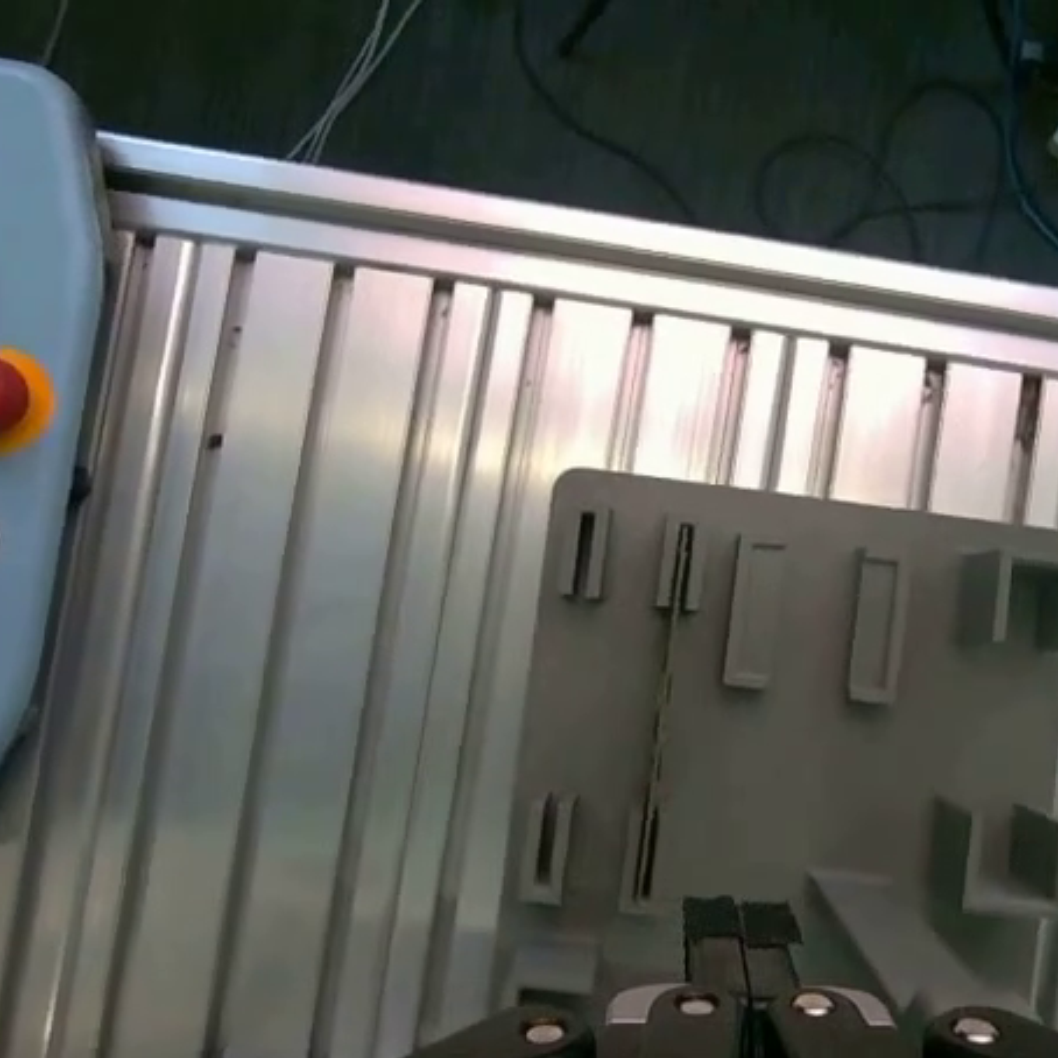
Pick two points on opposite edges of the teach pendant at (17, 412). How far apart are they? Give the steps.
Physical size: about 24.0 cm
Edges: (17, 64), (17, 735)
Size in pixels = 735 - 64 = 671 px
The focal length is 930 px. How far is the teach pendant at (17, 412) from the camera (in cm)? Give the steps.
Distance = focal length * physical size / size in pixels = 930 * 24.0 / 671 = 33.3 cm
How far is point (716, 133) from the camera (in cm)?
120.6
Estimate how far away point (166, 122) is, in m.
1.19
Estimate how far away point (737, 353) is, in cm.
37.7
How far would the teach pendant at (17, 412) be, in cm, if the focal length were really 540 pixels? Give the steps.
Distance = focal length * physical size / size in pixels = 540 * 24.0 / 671 = 19.3 cm
